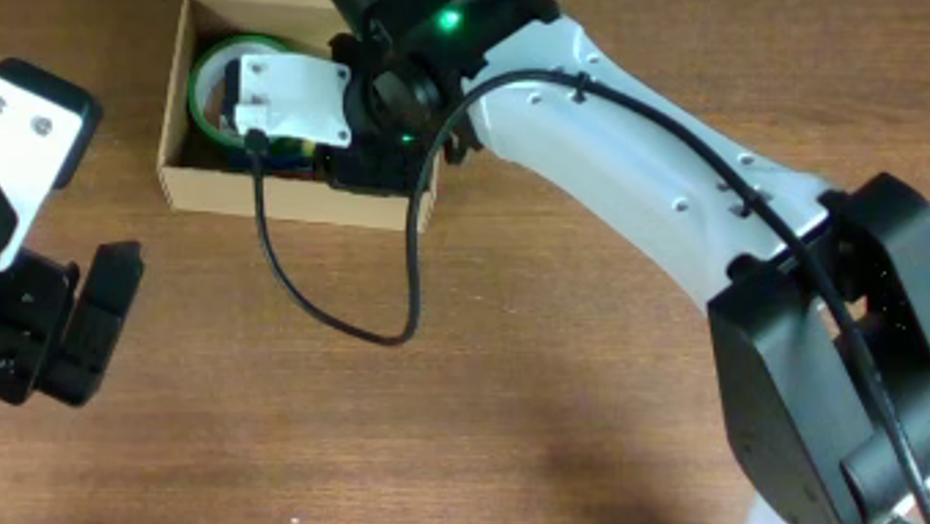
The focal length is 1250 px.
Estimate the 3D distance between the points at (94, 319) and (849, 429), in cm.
29.5
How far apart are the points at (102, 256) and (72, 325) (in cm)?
3.1
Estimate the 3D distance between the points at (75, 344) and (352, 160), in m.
0.289
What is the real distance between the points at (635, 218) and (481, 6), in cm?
14.4
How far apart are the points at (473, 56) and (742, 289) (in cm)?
18.5
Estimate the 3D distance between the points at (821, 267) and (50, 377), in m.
0.316
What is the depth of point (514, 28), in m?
0.610
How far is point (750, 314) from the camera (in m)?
0.454
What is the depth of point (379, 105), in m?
0.734
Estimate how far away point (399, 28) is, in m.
0.677
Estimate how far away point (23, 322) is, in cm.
49.9
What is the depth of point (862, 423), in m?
0.466
